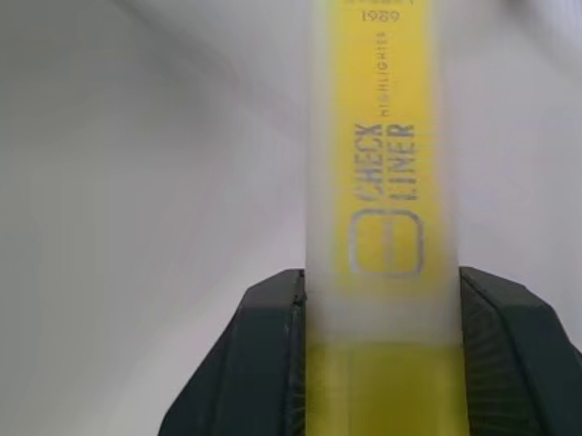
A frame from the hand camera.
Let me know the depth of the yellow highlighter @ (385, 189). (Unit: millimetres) 94
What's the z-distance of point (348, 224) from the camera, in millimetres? 92
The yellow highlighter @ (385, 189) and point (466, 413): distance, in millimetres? 36
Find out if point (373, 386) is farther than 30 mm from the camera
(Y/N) Y
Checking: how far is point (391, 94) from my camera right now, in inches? 4.0
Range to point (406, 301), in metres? 0.087
